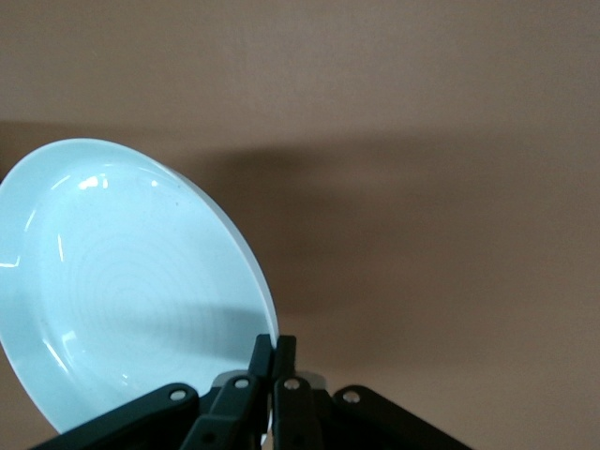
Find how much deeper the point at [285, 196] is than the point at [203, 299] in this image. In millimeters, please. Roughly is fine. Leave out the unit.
212
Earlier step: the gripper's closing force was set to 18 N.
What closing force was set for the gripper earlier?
18 N
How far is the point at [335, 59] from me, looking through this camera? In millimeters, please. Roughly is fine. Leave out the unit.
348
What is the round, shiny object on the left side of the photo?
It is a glossy, pale blue or white plate.
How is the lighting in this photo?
Rather dim, with soft shadows.
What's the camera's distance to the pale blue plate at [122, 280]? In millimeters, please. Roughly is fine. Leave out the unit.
203
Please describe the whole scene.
A black gripper reaches in from the bottom of the photo, with its tips at the edge of a glossy, pale plate. The background is a plain brown surface with soft shadows across it.
